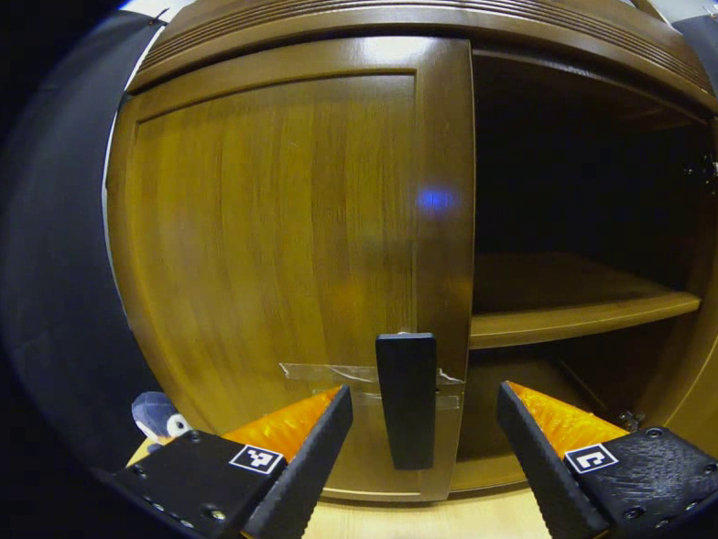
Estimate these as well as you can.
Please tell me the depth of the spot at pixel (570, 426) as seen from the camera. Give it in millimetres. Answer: roughly 74 millimetres
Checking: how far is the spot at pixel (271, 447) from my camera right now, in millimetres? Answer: roughly 88 millimetres
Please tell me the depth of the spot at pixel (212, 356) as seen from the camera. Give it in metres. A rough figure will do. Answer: roughly 0.20 metres
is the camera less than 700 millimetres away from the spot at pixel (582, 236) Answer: yes
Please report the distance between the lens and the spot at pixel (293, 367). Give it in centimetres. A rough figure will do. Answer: roughly 19 centimetres
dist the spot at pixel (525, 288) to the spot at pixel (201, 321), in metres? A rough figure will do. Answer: roughly 0.28 metres
